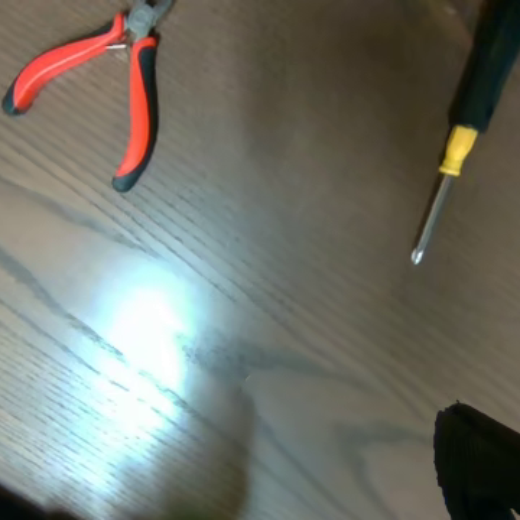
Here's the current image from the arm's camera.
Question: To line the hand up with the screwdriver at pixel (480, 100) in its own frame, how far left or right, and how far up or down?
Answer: 13.4 cm right / 4.2 cm up

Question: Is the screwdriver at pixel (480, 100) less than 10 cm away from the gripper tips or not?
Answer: no

